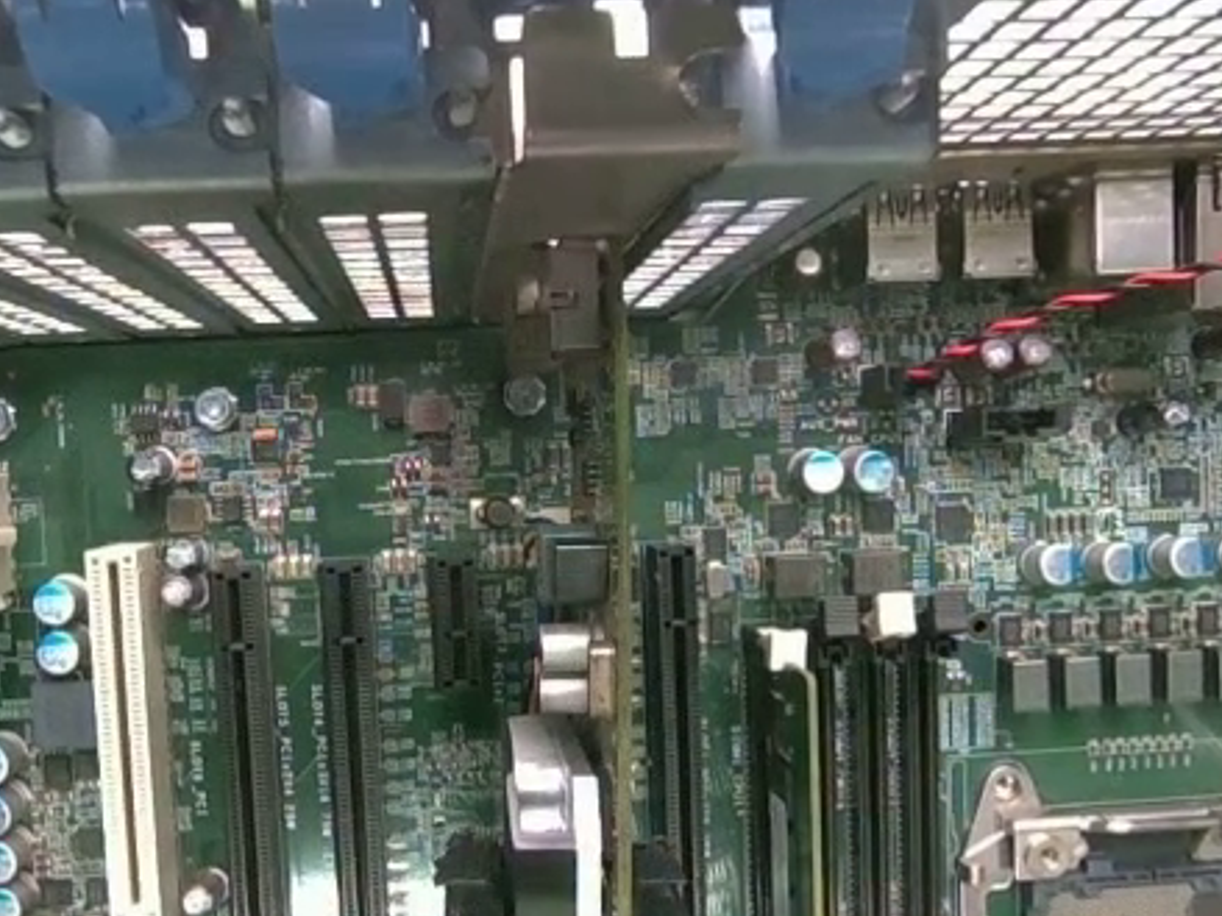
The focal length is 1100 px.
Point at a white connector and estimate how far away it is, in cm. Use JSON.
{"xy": [126, 755], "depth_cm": 19.8}
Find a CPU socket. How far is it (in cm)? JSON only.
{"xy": [1142, 892], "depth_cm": 21.9}
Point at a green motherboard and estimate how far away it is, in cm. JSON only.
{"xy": [366, 449], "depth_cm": 21.0}
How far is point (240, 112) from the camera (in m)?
0.100
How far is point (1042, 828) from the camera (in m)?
0.216
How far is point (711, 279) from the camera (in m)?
0.174
